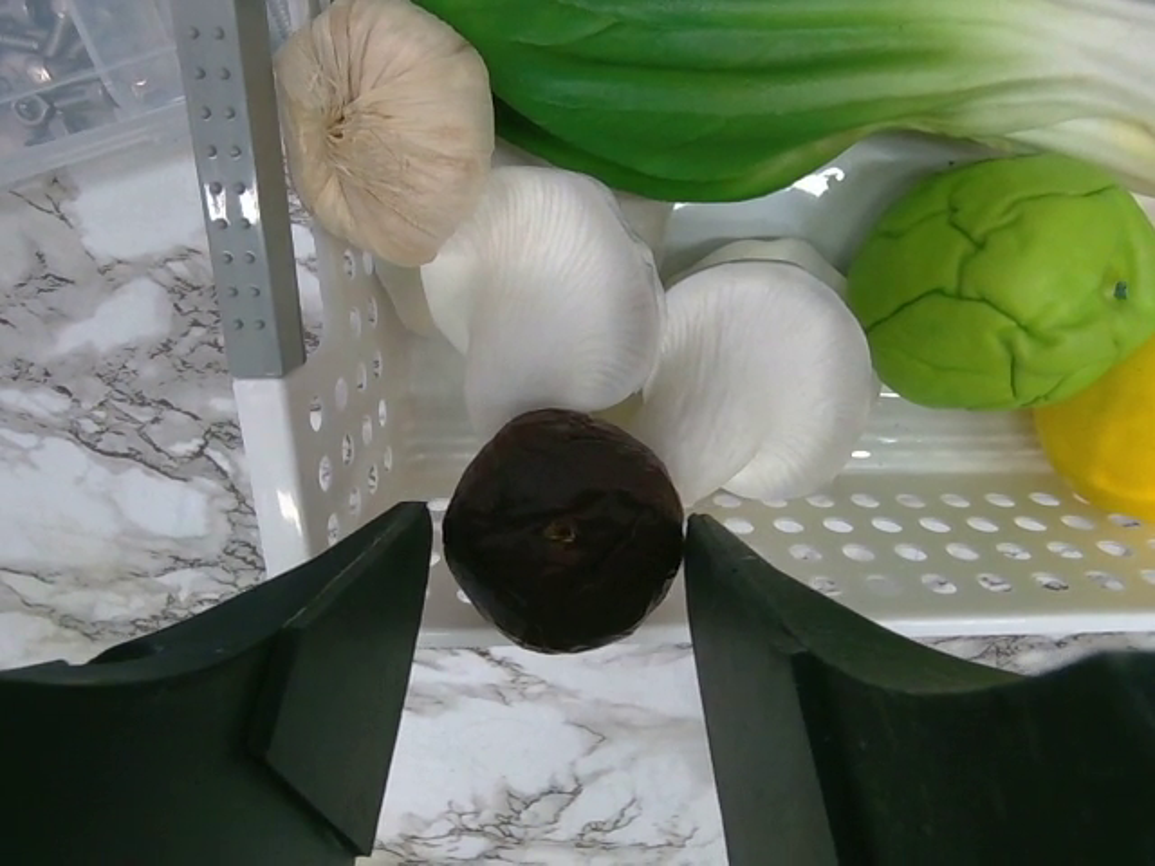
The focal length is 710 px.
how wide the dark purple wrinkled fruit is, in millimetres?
47 mm.
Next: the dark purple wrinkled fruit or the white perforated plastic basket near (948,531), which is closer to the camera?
The dark purple wrinkled fruit.
